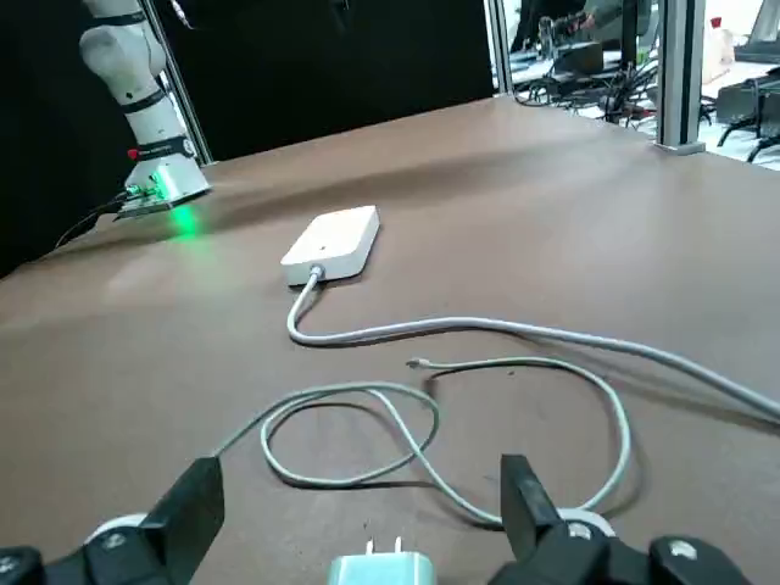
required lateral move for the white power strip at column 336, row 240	left
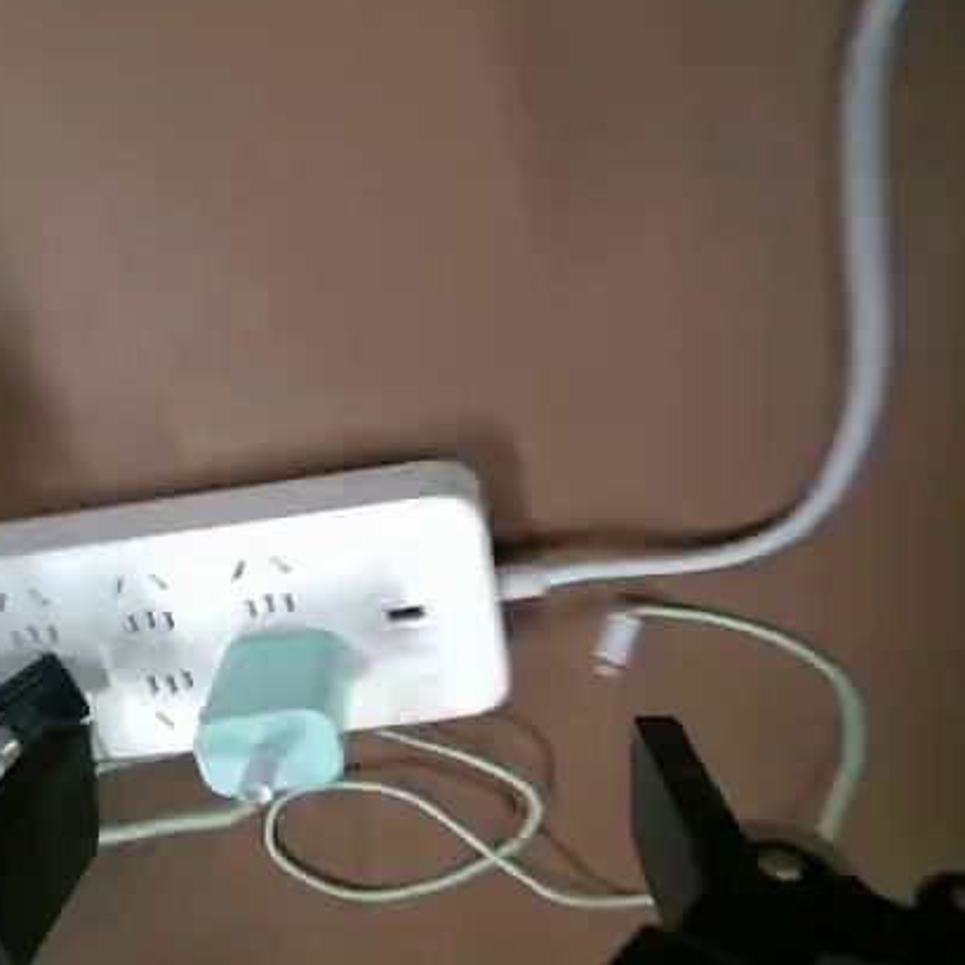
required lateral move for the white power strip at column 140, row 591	left
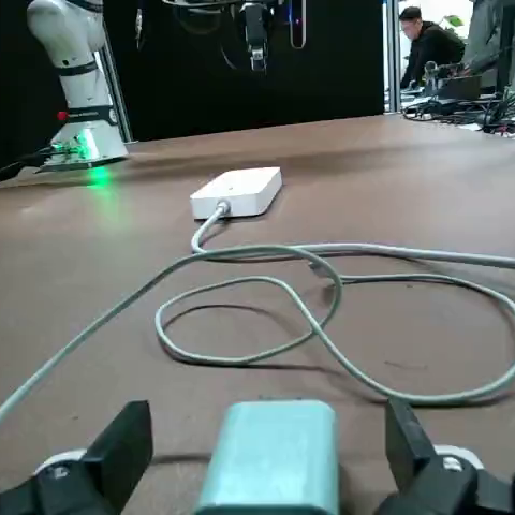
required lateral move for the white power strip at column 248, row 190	left
